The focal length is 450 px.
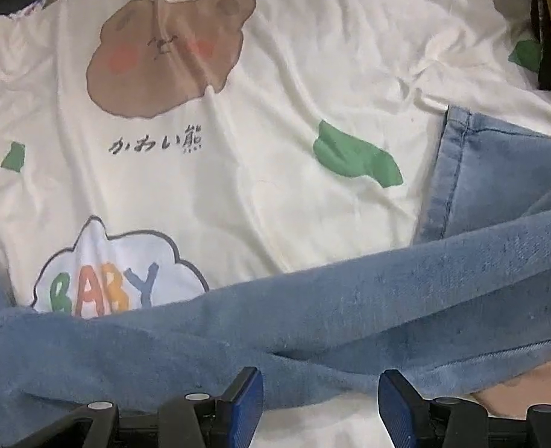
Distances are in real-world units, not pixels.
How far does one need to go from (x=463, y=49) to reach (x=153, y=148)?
297 millimetres

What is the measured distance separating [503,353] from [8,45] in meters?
0.70

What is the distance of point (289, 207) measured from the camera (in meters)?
0.34

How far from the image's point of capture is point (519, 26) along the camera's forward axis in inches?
14.41

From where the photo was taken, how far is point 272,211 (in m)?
0.34

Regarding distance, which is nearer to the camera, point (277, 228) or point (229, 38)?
point (277, 228)

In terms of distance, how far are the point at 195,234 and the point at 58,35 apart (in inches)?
15.35

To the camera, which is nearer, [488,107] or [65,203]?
[488,107]

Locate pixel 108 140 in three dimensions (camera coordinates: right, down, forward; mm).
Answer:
(-166, -85, 422)

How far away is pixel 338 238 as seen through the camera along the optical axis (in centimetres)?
32.1

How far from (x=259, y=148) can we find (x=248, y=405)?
288 mm

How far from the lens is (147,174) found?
15.40 inches

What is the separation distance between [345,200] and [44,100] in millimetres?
384

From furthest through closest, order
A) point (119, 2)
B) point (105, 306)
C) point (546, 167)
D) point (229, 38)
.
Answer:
1. point (119, 2)
2. point (229, 38)
3. point (105, 306)
4. point (546, 167)

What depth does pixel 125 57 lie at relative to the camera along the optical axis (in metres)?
0.47

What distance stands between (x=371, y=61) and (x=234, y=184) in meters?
0.17

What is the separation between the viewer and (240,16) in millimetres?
451

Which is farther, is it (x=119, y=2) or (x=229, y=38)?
(x=119, y=2)

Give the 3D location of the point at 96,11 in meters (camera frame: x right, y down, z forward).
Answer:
(-0.246, -0.287, 0.523)

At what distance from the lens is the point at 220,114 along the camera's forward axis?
0.40 metres

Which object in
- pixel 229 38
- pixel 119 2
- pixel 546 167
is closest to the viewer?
pixel 546 167

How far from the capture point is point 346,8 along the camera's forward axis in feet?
1.39

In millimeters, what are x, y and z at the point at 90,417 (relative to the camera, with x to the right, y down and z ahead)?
(-38, 37, 78)
